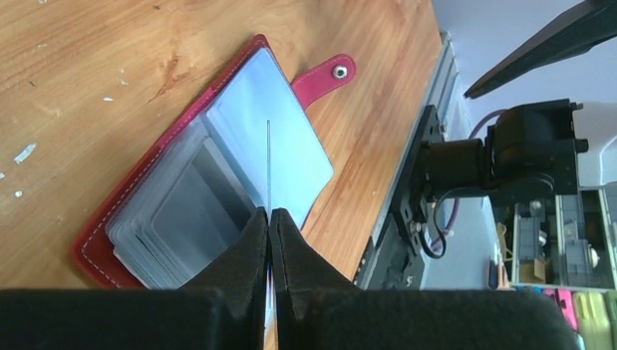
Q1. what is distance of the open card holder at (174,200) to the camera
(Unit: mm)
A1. about 164mm

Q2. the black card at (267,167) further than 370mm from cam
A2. no

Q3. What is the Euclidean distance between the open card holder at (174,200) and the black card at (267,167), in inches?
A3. about 2.9in

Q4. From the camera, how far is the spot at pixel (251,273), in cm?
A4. about 8.8cm

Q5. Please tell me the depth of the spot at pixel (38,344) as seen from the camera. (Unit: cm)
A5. about 3.1cm

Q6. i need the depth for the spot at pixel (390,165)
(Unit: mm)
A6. about 421mm

